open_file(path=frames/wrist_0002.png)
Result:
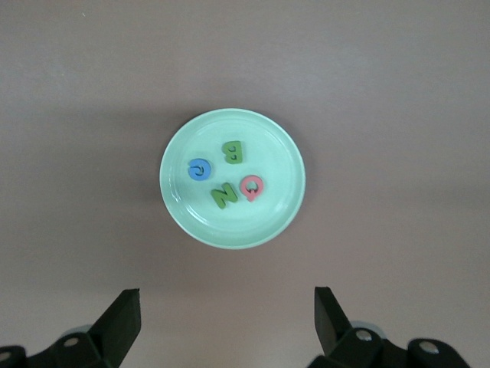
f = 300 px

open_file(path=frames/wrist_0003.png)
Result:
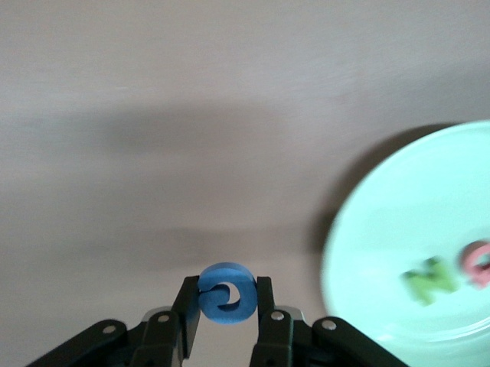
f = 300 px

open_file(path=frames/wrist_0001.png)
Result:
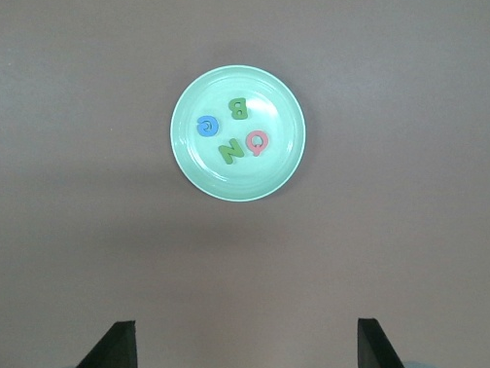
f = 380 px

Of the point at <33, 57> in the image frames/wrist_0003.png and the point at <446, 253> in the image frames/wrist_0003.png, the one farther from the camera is the point at <446, 253> in the image frames/wrist_0003.png.
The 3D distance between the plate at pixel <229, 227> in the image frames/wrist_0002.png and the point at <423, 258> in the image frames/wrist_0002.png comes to 12.1in.
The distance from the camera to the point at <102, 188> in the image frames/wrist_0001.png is 24.0in.
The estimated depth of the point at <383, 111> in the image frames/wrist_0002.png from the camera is 15.7in.
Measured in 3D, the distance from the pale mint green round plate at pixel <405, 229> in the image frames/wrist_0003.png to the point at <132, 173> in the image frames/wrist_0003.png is 8.2in.
